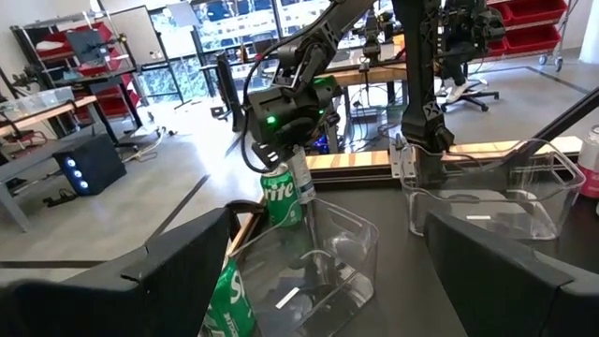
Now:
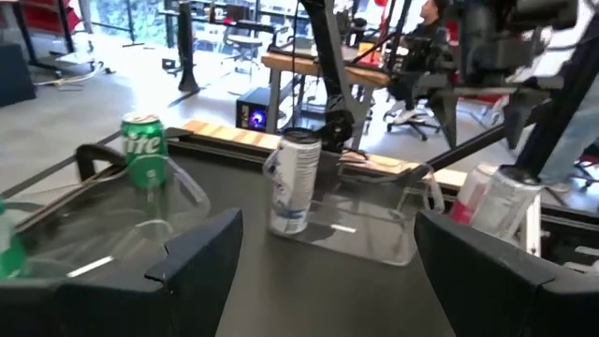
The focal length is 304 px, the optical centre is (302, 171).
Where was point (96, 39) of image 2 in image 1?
[153, 109]
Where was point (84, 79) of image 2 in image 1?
[156, 145]
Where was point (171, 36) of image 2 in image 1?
[212, 86]
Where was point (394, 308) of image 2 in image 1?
hidden
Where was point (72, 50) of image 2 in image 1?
[140, 124]
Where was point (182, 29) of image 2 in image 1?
[222, 77]
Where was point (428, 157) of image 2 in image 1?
[496, 126]
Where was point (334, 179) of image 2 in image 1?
[442, 177]
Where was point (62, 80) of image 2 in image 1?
[139, 152]
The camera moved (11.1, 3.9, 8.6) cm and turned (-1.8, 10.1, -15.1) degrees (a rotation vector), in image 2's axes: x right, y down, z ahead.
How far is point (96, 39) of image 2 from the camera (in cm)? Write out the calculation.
Same point in image 1: (153, 109)
Lens distortion: small
Corrected for the turn = (153, 109) rotated by (1.8, -10.1, 15.1) degrees = (105, 43)
Disparity in x = 105 - 96 = 9 px, too small to triangulate
Estimated depth ≈ 464.5 cm
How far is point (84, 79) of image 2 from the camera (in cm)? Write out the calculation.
Same point in image 1: (156, 145)
Lens distortion: small
Corrected for the turn = (156, 145) rotated by (1.8, -10.1, 15.1) degrees = (98, 83)
Disparity in x = 98 - 84 = 14 px
Pixels from centre = 98 - 302 = -204 px
Depth = (focal length × move right - pixels from centre × move ahead) / disparity = (304 × 11.1 - (-204) × 8.6) / 14 = (3374.4 - (-1754.4)) / 14 = 5128.8 / 14 = 366.3 cm
